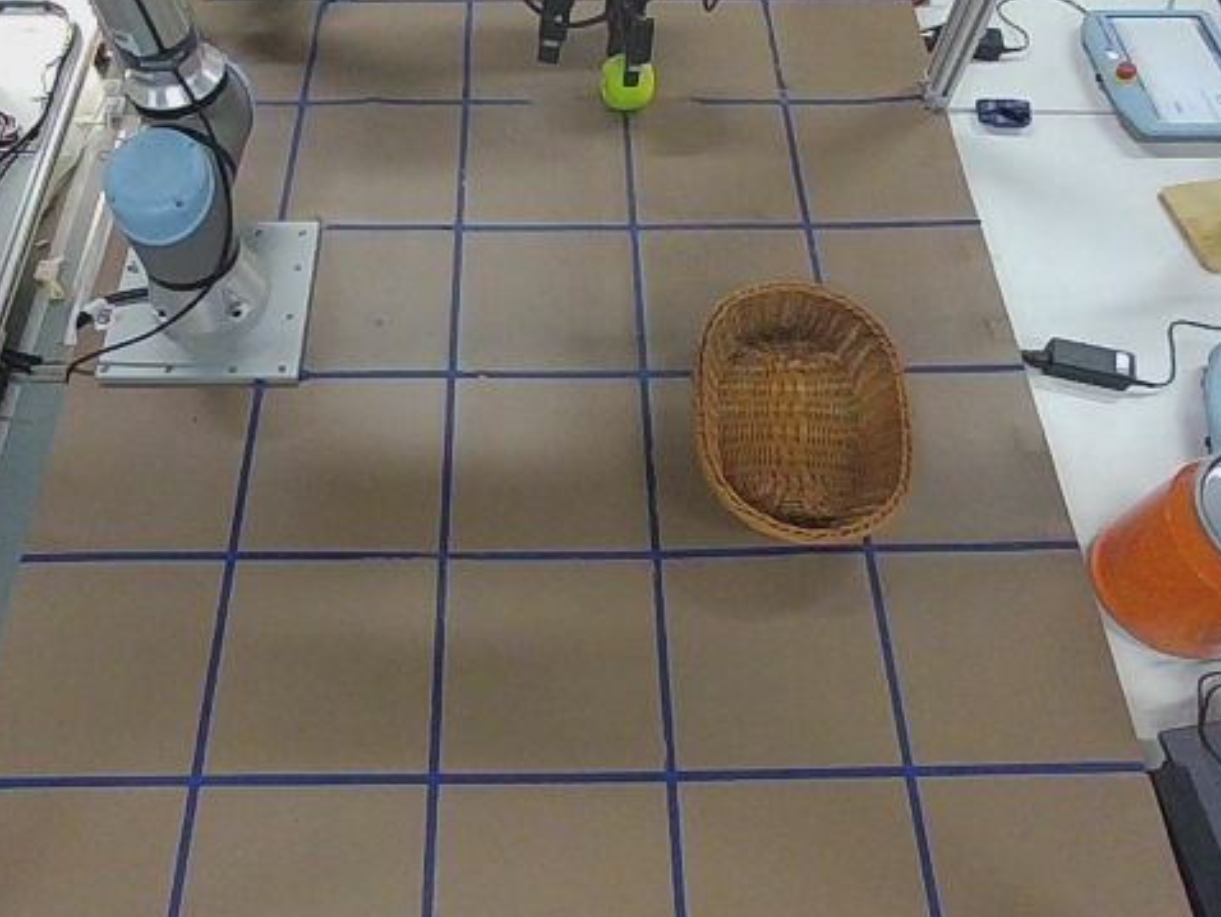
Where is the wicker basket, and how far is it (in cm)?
(803, 404), 113.6 cm
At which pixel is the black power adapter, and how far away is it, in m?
(1099, 366), 1.253 m
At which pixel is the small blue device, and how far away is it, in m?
(994, 111), 1.491 m
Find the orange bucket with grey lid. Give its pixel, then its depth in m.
(1217, 550), 0.924 m
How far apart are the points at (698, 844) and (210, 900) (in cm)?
46.8
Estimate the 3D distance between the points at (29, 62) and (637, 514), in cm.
222.8
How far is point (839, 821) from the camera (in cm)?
92.6
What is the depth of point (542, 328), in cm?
122.0
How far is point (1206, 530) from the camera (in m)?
0.932
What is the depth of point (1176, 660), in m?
1.068
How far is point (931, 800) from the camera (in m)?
0.931
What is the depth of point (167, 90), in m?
1.053
